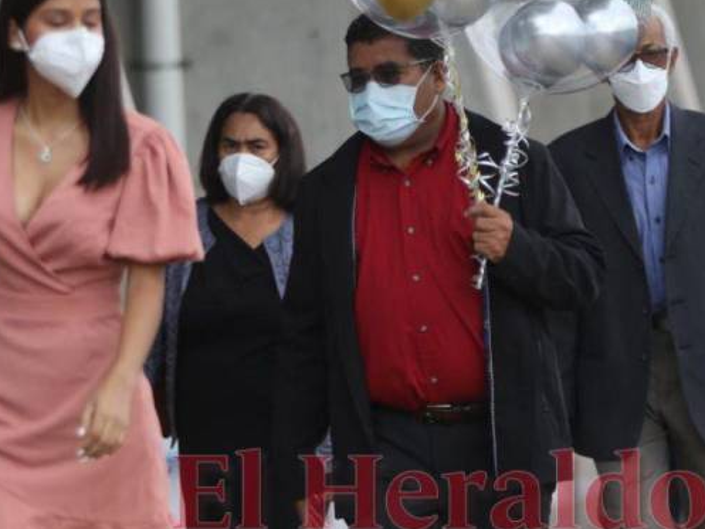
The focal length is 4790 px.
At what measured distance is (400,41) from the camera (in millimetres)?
12405

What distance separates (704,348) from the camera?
14.8m

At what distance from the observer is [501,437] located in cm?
1218

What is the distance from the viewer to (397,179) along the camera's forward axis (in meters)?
12.5

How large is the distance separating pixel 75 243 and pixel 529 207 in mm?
2042

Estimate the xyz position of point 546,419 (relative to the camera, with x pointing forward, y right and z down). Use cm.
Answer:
(1232, 50, 40)

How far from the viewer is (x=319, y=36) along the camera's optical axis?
22.0 metres

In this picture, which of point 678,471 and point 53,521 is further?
point 678,471

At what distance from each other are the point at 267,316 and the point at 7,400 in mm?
3991

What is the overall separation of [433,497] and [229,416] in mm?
2580

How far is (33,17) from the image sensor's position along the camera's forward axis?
10.9m

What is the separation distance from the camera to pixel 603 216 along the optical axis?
1494 centimetres

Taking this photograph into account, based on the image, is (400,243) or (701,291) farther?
(701,291)

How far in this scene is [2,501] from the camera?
424 inches

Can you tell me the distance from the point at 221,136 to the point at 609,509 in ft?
5.60

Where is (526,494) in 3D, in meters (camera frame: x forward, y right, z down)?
(12.16, 0.44, 0.58)

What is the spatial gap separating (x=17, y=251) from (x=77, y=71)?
1.43 ft

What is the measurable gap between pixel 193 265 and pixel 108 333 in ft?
13.4

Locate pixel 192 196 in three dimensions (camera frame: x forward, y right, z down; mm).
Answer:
(11263, -377, -160)

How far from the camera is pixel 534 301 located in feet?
40.3

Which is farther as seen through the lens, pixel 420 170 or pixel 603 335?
pixel 603 335
